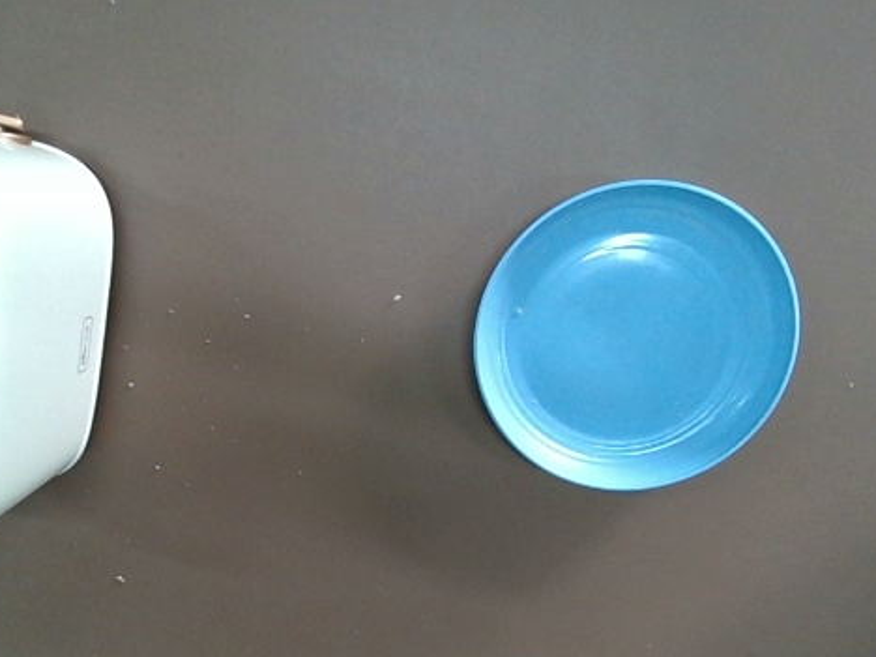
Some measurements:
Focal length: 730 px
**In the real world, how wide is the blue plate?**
Roughly 19.7 cm.

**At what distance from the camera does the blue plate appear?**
Depth: 47.0 cm.

